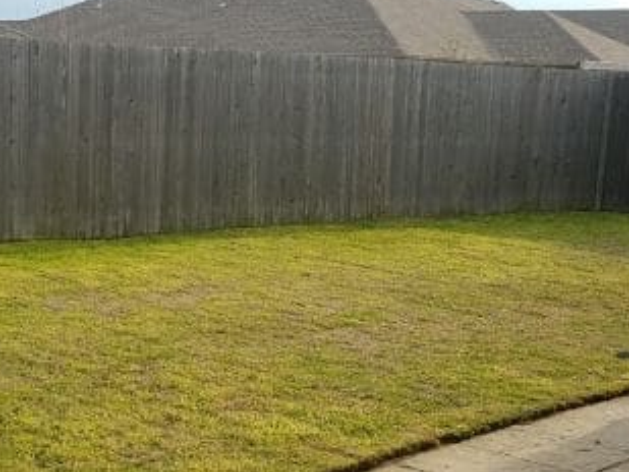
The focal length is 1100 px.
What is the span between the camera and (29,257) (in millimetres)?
8557

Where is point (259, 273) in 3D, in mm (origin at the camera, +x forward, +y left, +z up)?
(8336, 420, -285)

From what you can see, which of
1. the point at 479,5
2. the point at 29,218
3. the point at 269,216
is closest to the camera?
the point at 29,218

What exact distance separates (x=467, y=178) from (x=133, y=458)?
33.0ft

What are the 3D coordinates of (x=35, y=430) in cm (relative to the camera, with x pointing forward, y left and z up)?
(412, 107, -75)

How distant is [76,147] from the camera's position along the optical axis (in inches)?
382

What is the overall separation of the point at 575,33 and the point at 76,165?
70.5ft

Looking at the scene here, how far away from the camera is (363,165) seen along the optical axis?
40.4ft

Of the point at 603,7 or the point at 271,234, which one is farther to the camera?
the point at 603,7

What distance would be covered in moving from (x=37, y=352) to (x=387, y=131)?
7.65m

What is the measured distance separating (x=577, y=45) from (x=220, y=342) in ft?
77.4

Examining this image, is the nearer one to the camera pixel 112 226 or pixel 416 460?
pixel 416 460

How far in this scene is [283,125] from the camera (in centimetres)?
1145

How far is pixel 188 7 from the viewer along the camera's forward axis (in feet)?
79.8

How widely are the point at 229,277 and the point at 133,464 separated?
14.1 feet

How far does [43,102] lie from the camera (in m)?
9.42

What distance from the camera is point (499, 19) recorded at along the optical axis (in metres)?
29.0

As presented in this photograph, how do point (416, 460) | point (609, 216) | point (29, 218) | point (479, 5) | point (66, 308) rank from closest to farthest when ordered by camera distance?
point (416, 460) → point (66, 308) → point (29, 218) → point (609, 216) → point (479, 5)

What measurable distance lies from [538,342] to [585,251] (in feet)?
14.8

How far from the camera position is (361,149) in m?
12.2

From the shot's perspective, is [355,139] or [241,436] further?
[355,139]

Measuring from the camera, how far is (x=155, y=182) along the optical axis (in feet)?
34.1

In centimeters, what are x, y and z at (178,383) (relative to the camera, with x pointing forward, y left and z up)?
(496, 62, -67)
